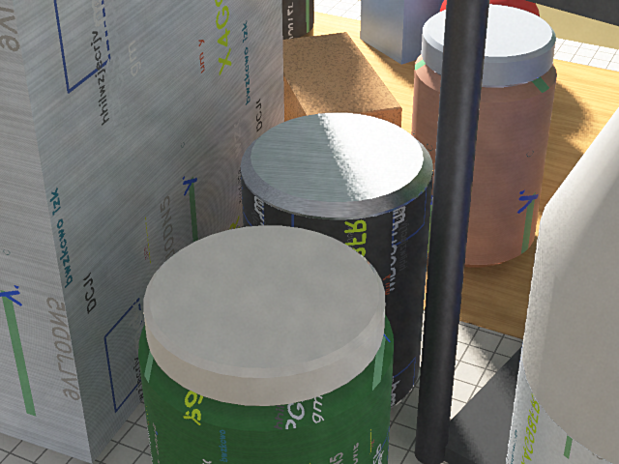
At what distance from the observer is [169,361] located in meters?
0.327

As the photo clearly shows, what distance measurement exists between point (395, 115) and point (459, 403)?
0.648 ft

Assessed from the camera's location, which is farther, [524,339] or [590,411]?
[524,339]

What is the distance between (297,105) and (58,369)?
25.5 centimetres

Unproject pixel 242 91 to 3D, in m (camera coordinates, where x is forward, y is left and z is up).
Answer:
(0.489, 0.030, 0.063)

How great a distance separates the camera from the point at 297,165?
413mm

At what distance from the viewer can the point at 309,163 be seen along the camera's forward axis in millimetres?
414

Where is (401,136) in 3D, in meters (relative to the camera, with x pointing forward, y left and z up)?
(0.430, -0.036, 0.037)

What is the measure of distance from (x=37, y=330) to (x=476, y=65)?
187 millimetres

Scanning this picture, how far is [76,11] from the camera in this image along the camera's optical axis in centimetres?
35.5

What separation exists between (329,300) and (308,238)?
0.111 ft

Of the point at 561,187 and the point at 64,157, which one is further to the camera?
the point at 64,157

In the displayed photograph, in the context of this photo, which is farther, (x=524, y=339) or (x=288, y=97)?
(x=288, y=97)

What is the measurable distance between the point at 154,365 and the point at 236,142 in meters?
0.176

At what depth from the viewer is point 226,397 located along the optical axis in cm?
32.1

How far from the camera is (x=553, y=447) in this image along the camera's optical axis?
25.0 cm

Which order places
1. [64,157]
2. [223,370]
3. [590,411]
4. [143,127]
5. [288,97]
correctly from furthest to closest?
[288,97] → [143,127] → [64,157] → [223,370] → [590,411]

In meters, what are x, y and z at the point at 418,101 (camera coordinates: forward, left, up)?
(0.508, -0.050, 0.060)

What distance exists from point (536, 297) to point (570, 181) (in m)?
0.027

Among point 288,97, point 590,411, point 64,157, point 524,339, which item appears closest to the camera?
point 590,411

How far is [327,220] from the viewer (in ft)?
1.288

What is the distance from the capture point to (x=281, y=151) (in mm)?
422

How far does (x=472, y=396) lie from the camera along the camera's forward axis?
468 mm
